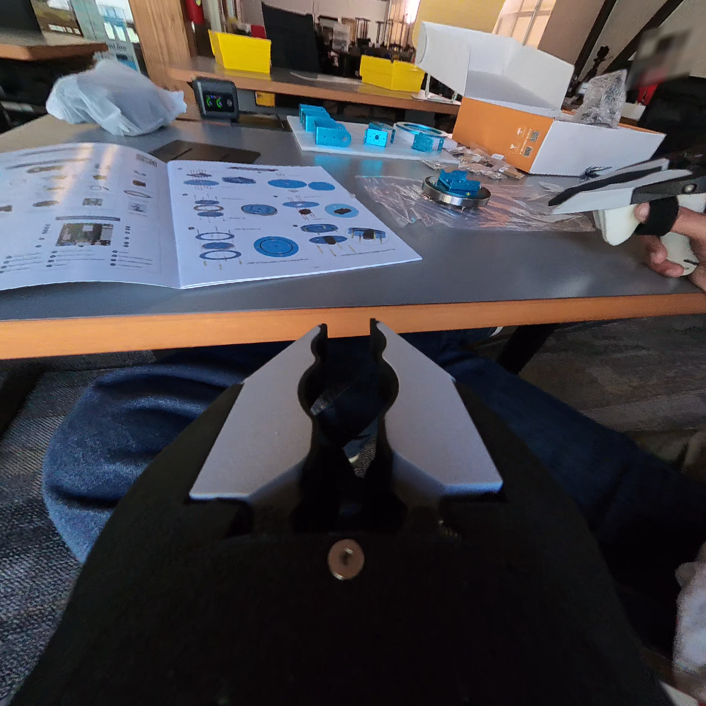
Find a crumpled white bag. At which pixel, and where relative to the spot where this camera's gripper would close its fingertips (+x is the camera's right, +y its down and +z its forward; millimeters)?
[114, 99], offset (-336, -344, 266)

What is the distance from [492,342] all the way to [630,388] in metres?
0.65

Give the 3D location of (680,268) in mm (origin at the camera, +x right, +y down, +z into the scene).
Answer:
(353, -91, 320)

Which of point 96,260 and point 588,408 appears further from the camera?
point 588,408

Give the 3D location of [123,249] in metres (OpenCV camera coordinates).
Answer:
(-0.167, -0.075, 0.216)

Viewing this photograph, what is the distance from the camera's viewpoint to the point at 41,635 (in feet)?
1.94

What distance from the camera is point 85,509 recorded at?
0.600 ft

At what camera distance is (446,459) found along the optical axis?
7.1cm

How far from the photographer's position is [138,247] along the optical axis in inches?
8.84

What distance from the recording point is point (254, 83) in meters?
1.11

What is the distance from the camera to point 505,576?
0.05 meters

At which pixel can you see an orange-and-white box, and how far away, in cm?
(535, 129), 56.1 cm

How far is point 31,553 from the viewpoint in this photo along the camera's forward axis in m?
0.67

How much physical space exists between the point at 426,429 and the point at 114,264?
0.23 meters

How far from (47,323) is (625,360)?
1.98 metres

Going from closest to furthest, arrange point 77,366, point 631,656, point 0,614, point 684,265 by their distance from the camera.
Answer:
point 631,656 → point 684,265 → point 0,614 → point 77,366

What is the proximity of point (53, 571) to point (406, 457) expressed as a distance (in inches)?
39.66

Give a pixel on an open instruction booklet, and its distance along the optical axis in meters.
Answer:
(191, 214), 0.290 meters

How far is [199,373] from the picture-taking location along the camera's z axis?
9.23 inches

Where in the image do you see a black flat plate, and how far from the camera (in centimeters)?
[206,153], 44.0 centimeters

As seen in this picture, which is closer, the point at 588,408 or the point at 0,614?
the point at 0,614
